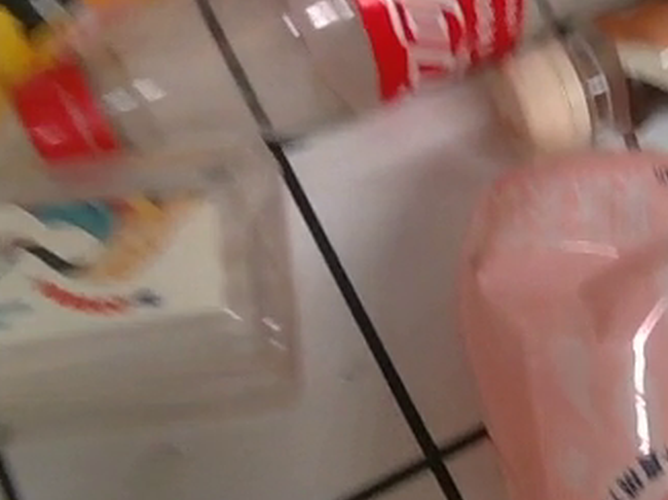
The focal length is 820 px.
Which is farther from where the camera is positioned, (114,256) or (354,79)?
(354,79)

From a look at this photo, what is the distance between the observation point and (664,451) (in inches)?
6.15

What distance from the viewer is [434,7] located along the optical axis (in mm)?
201

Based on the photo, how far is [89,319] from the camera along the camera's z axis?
16.6 centimetres

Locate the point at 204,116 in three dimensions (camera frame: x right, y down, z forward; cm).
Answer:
(-3.3, -3.4, 21.5)

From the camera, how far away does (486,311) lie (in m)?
0.172

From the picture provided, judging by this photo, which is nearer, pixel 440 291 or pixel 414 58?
pixel 414 58

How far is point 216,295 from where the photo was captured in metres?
0.168

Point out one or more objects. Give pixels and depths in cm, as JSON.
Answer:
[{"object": "white label", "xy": [21, 291], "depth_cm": 16.8}, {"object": "pink bottle", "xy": [646, 447], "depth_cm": 15.6}]

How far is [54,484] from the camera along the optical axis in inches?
8.39

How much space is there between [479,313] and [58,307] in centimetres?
8.6

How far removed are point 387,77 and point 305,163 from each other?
4.5 centimetres

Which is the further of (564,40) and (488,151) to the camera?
(488,151)

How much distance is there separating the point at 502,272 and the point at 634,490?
2.02 inches

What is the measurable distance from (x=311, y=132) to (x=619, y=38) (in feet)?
0.296

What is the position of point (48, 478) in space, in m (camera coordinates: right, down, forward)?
(-0.072, 0.058, 0.214)

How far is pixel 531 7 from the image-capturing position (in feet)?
0.743

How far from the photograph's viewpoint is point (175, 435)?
0.710 feet
